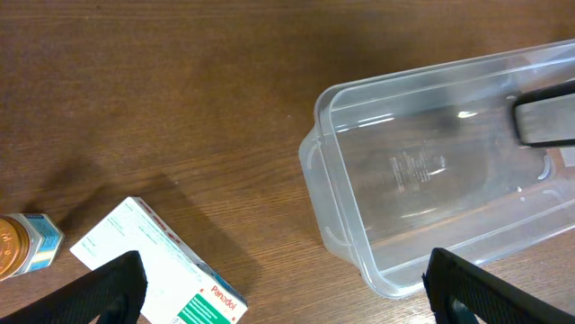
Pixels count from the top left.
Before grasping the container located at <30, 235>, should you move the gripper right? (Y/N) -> N
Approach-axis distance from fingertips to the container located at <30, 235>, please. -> 7.3 centimeters
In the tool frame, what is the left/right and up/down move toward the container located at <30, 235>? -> 16.3 centimeters to the left, 5.0 centimeters down
